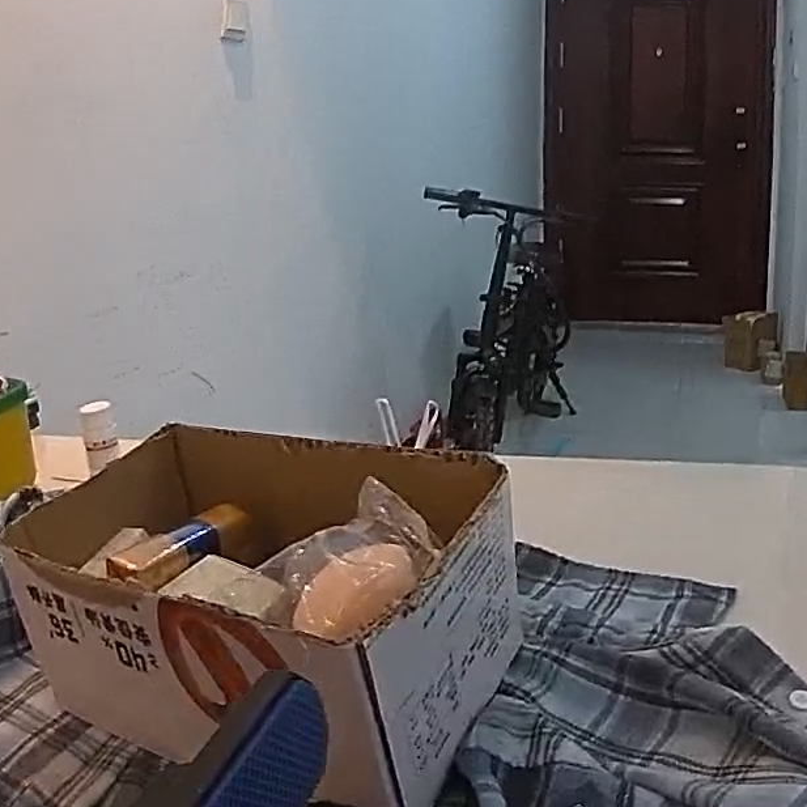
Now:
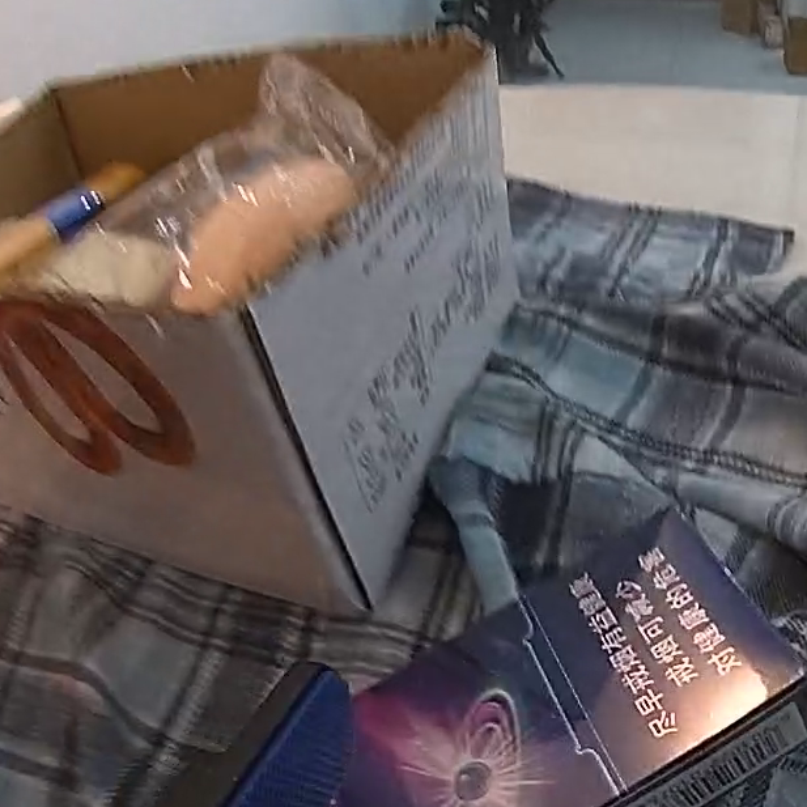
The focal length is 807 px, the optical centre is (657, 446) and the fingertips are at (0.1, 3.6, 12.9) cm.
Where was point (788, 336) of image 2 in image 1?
[717, 672]
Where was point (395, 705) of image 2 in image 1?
out of view
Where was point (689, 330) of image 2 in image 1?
[644, 668]
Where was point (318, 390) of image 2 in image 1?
[393, 697]
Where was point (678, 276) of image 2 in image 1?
[641, 627]
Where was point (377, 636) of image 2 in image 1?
out of view
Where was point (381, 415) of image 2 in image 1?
[428, 715]
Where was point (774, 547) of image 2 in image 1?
out of view
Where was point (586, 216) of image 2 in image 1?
[576, 578]
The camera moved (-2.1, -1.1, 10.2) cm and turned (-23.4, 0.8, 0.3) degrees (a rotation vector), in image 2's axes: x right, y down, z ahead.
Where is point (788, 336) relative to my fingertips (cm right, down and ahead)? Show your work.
Same point in image 1: (717, 672)
Lens distortion: small
Without the rotation = (717, 672) rotated by (23.4, -0.8, -0.3) degrees = (704, 336)
Disparity in x = 704 - 788 = -84 px
Pixels from centre = 704 - 657 = 47 px
Depth = (focal length × move right - pixels from centre × move ahead) / disparity = (807 × (-2.1) - 47 × 10.2) / (-84) = (-1694.7 - 479.4) / (-84) = -2174.1 / (-84) = 25.9 cm
Right of the camera = (x - centre x) × depth / focal length = (788 - 657) × 25.9 / 807 = 4.2 cm
Down from the camera = (y - centre y) × depth / focal length = (336 - 446) × 25.9 / 807 = -3.5 cm
Offset = (right, down, depth) - fingertips = (4.2, -3.5, 25.9) - (0.1, 3.6, 12.9) = (4.1, -7.1, 13.0) cm
Would the fingertips close on that exact spot? no
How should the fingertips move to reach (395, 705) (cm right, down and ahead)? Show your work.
Same point in image 1: out of view, so can't triangulate
Depth ≈ 13.7 cm
Right of the camera ≈ -4.8 cm
Down from the camera ≈ 4.8 cm
Offset = (right, down, depth) - fingertips = (-4.8, 4.8, 13.7) - (0.1, 3.6, 12.9) = (-4.9, 1.2, 0.8) cm
Would the fingertips close on that exact spot? maybe
